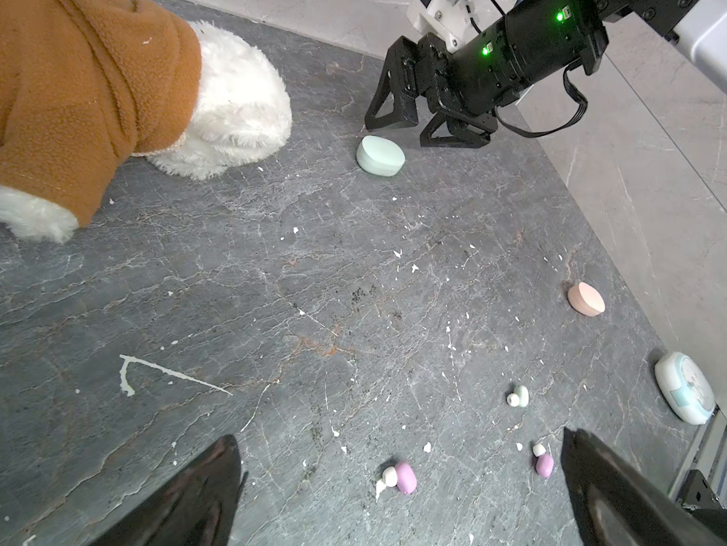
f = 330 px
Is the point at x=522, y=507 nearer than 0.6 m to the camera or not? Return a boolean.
True

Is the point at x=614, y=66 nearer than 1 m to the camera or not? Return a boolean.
True

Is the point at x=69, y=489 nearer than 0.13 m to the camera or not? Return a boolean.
False

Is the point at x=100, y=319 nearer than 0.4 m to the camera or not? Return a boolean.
True

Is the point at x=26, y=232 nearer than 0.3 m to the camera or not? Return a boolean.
True

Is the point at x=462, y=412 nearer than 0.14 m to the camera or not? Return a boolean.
False

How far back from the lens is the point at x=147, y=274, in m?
0.259

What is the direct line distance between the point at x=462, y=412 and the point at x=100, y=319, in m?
0.291

